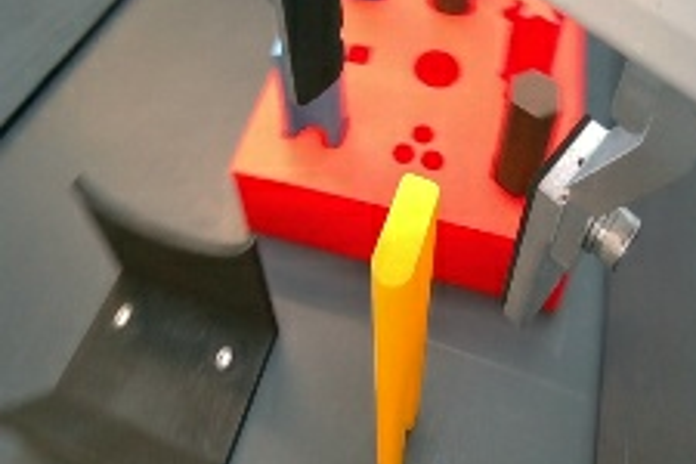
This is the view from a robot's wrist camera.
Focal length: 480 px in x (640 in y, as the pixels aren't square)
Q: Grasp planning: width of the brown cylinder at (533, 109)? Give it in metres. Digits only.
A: 0.025
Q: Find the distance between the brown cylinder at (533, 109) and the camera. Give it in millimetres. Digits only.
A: 276
